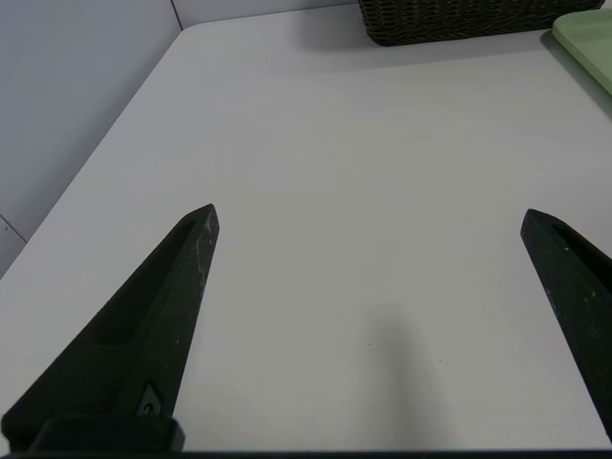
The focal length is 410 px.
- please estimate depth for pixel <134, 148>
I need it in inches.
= 14.4
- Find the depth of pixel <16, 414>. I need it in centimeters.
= 6.5
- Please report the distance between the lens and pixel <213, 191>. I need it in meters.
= 0.300
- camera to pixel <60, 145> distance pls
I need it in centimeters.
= 35.6
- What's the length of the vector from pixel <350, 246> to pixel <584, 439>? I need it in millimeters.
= 141
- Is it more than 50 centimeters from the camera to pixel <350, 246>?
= no
